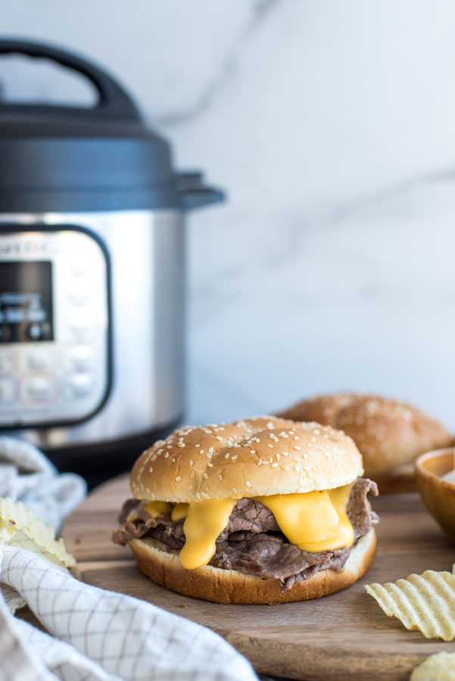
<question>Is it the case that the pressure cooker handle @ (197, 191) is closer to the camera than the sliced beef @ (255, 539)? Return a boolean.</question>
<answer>False</answer>
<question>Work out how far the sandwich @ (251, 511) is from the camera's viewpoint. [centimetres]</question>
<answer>57.4 centimetres.</answer>
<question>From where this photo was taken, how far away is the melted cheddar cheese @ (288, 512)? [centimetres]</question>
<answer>57.0 centimetres.</answer>
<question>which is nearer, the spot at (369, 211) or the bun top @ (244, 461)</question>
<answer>The bun top @ (244, 461).</answer>
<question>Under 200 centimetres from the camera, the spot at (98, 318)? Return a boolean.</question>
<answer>True</answer>
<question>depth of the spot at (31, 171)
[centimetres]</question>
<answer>66.8 centimetres.</answer>
